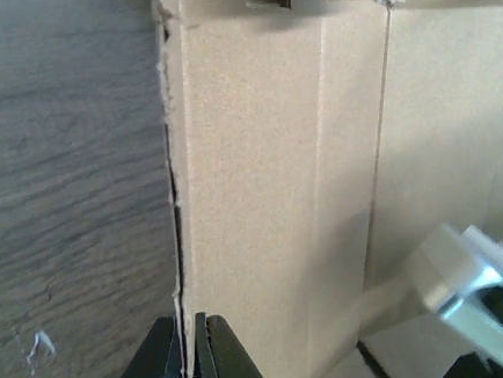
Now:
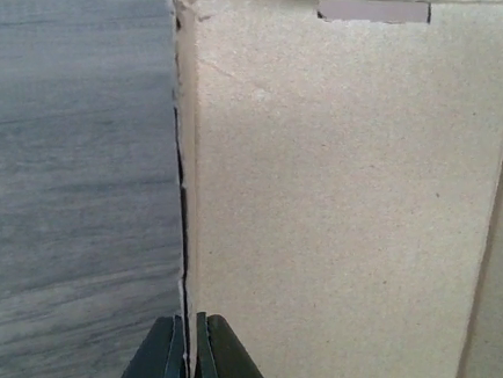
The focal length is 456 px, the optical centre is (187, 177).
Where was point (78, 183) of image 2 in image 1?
out of view
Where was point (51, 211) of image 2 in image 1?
out of view
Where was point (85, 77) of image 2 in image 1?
out of view
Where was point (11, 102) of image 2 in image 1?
out of view
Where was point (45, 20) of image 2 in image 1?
out of view
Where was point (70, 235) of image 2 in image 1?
out of view
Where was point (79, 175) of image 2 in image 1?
out of view
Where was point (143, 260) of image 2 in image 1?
out of view
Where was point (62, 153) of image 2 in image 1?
out of view
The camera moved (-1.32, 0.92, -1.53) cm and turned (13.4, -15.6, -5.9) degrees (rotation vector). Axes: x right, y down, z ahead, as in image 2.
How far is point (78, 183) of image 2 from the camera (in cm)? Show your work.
Same point in image 1: out of view, so can't triangulate
Depth ≈ 29.5 cm
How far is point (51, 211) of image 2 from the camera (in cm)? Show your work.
Same point in image 1: out of view, so can't triangulate
Depth ≈ 27.7 cm
